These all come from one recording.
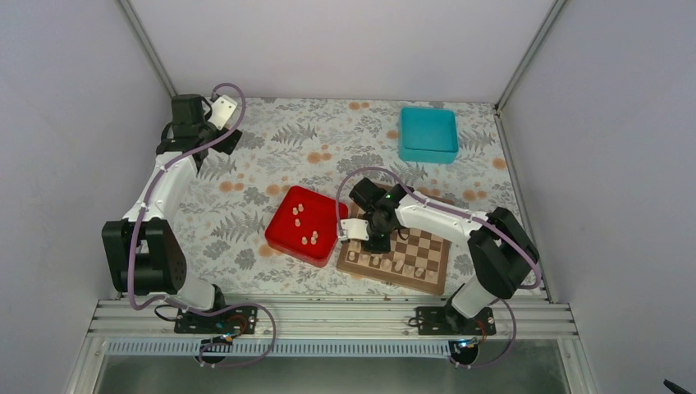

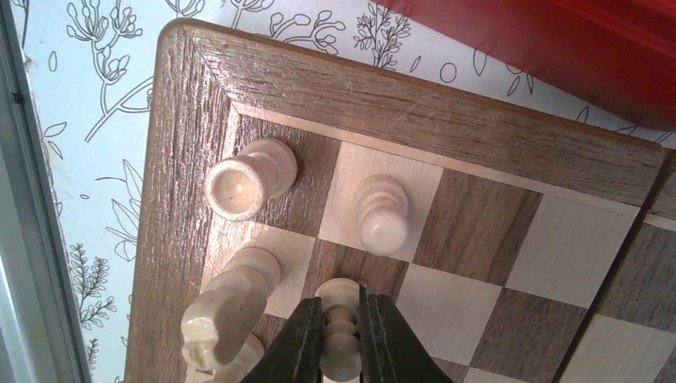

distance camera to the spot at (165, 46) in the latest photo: 95 mm
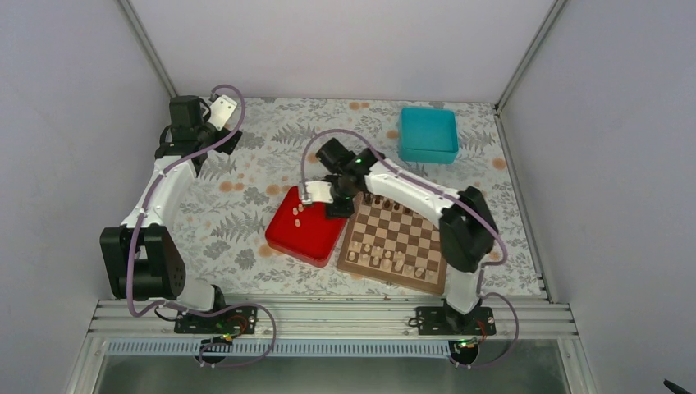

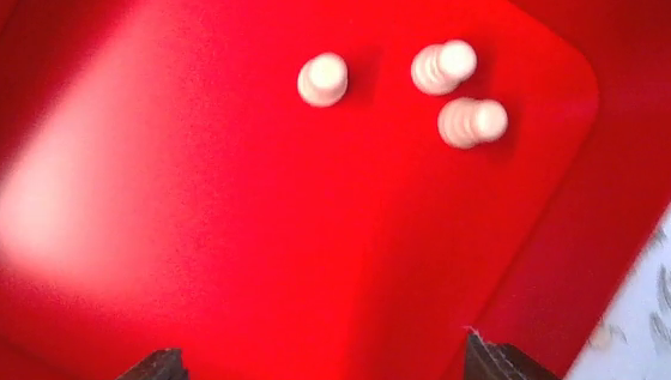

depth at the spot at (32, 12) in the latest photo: 159 mm
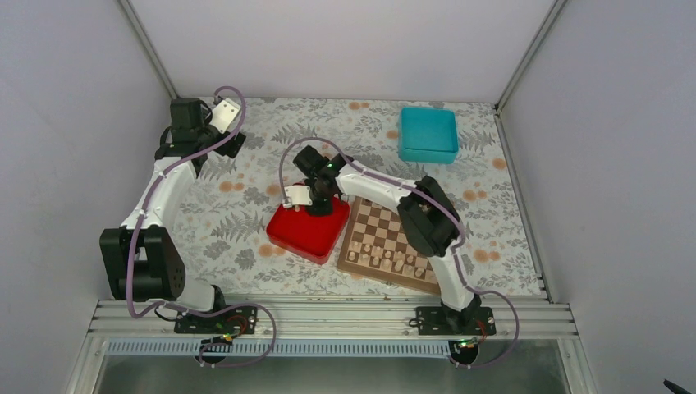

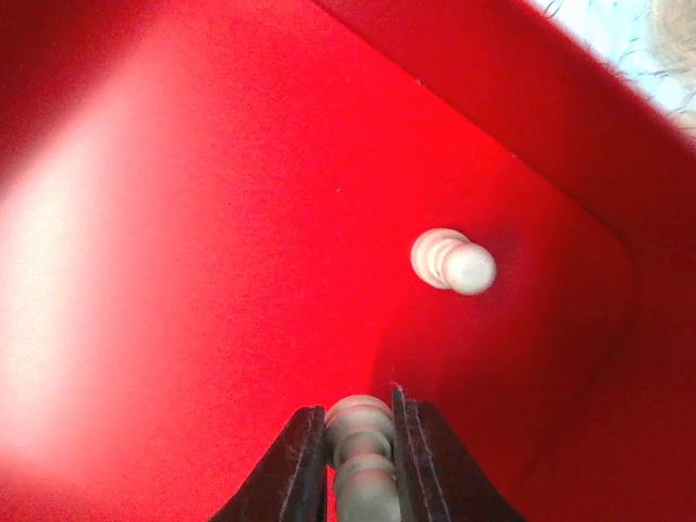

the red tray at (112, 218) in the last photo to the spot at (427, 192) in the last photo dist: 80 mm
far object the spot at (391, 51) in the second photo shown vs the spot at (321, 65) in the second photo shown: the spot at (391, 51) in the second photo shown
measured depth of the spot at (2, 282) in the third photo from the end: 164 mm
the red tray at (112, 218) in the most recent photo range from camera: 116 mm
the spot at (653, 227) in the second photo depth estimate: 98 mm
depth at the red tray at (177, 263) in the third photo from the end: 170 mm
